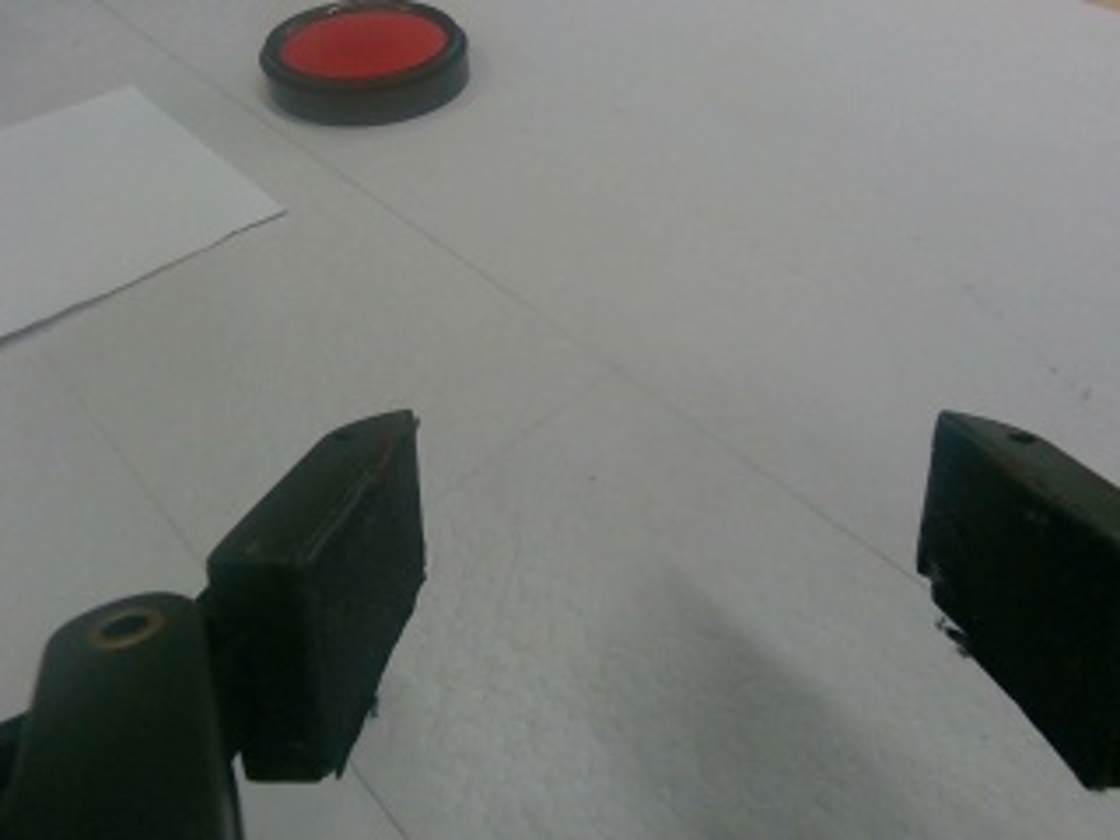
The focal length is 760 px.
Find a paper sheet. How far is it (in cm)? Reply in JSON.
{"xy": [26, 218], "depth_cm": 21.1}
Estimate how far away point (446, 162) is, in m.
0.232
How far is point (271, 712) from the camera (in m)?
0.066
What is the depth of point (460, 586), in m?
0.140
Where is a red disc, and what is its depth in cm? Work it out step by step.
Pixel: (362, 43)
Opposite edges: (285, 45), (446, 45)
Size in the image = 446 - 285 = 161 px
Real size ≈ 5.5 cm
Distance from the camera = focal length × real size / size in the image = 760 × 5.5 / 161 = 26.0 cm
